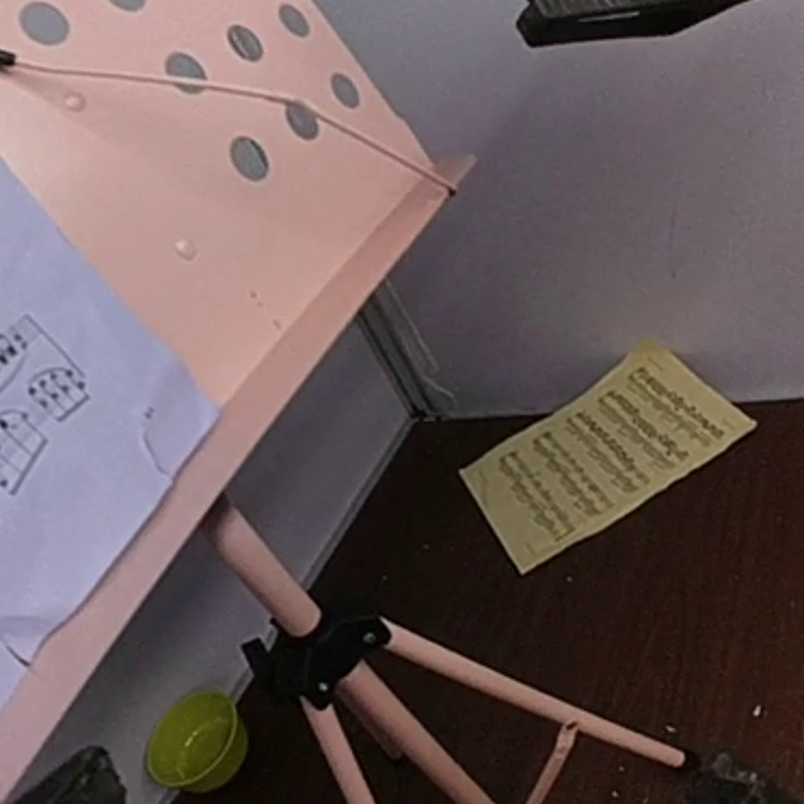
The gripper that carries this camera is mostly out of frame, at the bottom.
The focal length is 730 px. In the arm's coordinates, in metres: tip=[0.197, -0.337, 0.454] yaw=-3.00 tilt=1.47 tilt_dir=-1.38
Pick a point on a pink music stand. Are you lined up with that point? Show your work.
Pink music stand: at (243, 225)
Spot straight below the gripper: below the image
Error right in the image ≈ -0.044 m
Error up in the image ≈ 0.205 m
Image right, in the arm's axes = (cos(yaw), sin(yaw)) = (cos(-3.00), sin(-3.00)) = (-0.990, -0.141)
Image up, in the arm's axes = (-sin(yaw), cos(yaw)) = (0.141, -0.990)
Move = error right × image right + error up × image up = -0.044 × (-0.990, -0.141) + 0.205 × (0.141, -0.990) = (0.072, -0.197) m
New position = tip + move = (0.197, -0.337) + (0.072, -0.197) = (0.269, -0.534) m
Distance to move = √(0.072² + (-0.197)²) = 0.210 m
Lined up (within 0.02 m)? 0.210 ≥ 0.02, so no
